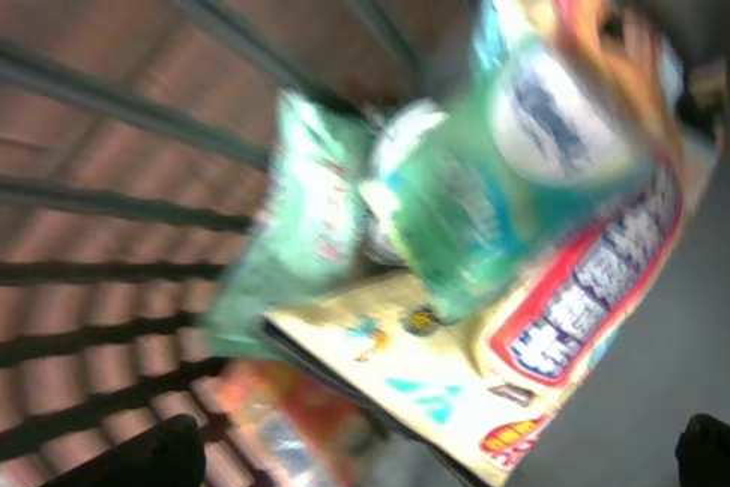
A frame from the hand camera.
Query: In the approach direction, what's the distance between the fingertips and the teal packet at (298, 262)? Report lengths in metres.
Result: That'd be 0.117 metres.
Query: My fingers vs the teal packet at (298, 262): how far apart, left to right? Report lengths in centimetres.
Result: Roughly 5.8 centimetres left.
